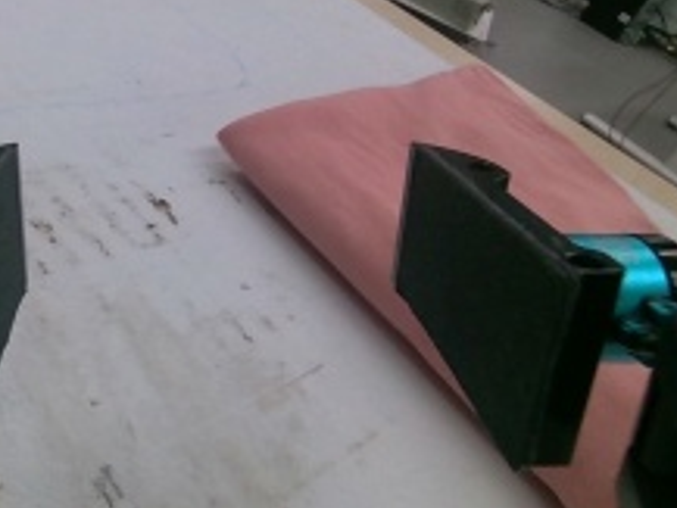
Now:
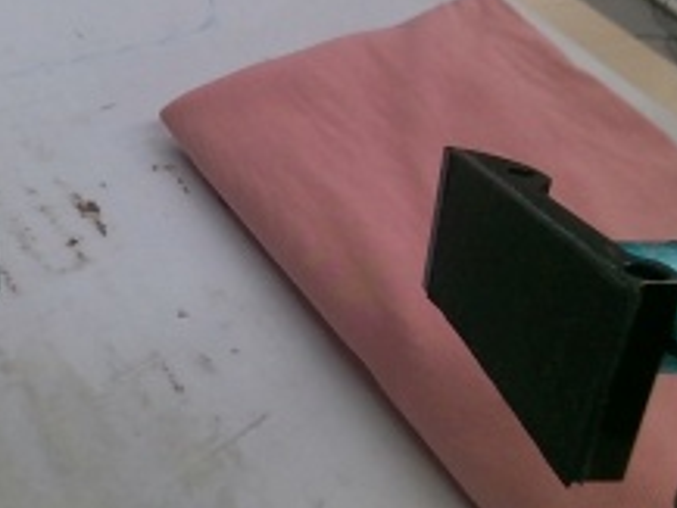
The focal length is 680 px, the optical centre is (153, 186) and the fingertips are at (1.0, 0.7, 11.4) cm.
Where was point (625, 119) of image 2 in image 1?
[597, 173]
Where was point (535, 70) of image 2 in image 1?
[522, 124]
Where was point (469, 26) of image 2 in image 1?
[467, 88]
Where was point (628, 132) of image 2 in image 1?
[600, 183]
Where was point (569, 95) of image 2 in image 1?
[551, 146]
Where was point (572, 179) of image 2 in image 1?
[558, 200]
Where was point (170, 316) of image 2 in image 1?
[235, 287]
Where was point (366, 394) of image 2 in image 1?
[403, 360]
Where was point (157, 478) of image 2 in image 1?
[237, 400]
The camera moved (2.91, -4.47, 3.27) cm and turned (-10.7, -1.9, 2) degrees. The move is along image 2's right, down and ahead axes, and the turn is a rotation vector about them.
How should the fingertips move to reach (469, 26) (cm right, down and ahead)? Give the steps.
Same point in image 1: (467, 88)
Lens distortion: small
Corrected for the turn = (467, 88) rotated by (10.7, 1.9, -2) degrees = (505, -62)
Disparity in y = -62 − 26 = -88 px
Pixels from centre = -62 − 186 = -248 px
Depth = (focal length × move down − pixels from centre × move ahead) ÷ disparity = (680 × (-4.47) − (-248) × 3.27) ÷ (-88) = (-3039.6 − (-810.96)) ÷ (-88) = -2228.64 ÷ (-88) = 25.3 cm
Right of the camera ≈ 11.9 cm
Down from the camera ≈ -6.0 cm
From the fingertips = (right, down, depth) − fingertips = (11.9, -6.0, 25.3) − (1.0, 0.7, 11.4) = (10.9, -6.7, 13.9) cm
If I closed now, would that point be between the fingertips? no
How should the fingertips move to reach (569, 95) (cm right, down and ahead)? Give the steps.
Same point in image 1: (551, 146)
Lens distortion: small
Corrected for the turn = (551, 146) rotated by (10.7, 1.9, -2) degrees = (591, -2)
Disparity in y = -2 − 95 = -97 px
Pixels from centre = -2 − 186 = -188 px
Depth = (focal length × move down − pixels from centre × move ahead) ÷ disparity = (680 × (-4.47) − (-188) × 3.27) ÷ (-97) = (-3039.6 − (-614.76)) ÷ (-97) = -2424.84 ÷ (-97) = 25.0 cm
Right of the camera ≈ 15.5 cm
Down from the camera ≈ -3.4 cm
From the fingertips = (right, down, depth) − fingertips = (15.5, -3.4, 25.0) − (1.0, 0.7, 11.4) = (14.5, -4.1, 13.6) cm
If I closed now, would that point be between the fingertips? no
